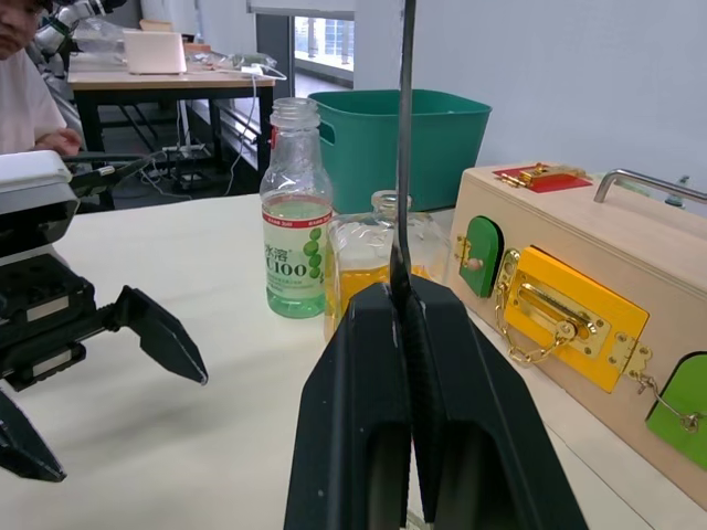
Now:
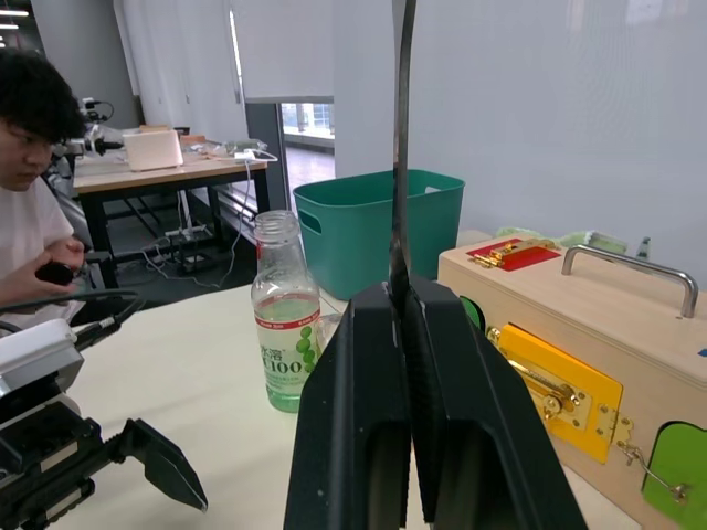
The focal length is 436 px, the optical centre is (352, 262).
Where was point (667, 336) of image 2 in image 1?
[706, 267]
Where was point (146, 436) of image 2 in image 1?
[144, 304]
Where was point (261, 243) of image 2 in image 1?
[277, 130]
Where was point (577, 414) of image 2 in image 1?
[591, 342]
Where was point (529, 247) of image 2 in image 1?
[560, 173]
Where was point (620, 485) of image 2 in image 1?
[623, 413]
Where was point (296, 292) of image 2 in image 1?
[307, 193]
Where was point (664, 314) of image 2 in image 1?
[699, 244]
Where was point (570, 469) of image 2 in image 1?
[570, 397]
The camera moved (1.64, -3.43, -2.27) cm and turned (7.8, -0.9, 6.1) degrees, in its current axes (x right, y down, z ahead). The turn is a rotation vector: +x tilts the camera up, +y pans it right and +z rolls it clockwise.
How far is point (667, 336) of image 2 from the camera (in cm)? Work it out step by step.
In image 1: (706, 267)
Lens distortion: too large to triangulate
Depth by eye: about 28.6 cm
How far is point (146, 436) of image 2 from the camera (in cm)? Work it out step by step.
In image 1: (144, 304)
Lens distortion: small
Corrected for the turn = (144, 304) rotated by (-7.8, 0.9, -6.1) degrees = (156, 387)
Disparity in y = 387 - 436 = -49 px
Pixels from centre = 387 - 262 = 125 px
Depth = (focal length * move down - pixels from centre * move ahead) / disparity = (436 * (-3.43) - 125 * (-2.27)) / (-49) = (-1495.48 - (-283.75)) / (-49) = -1211.73 / (-49) = 24.7 cm
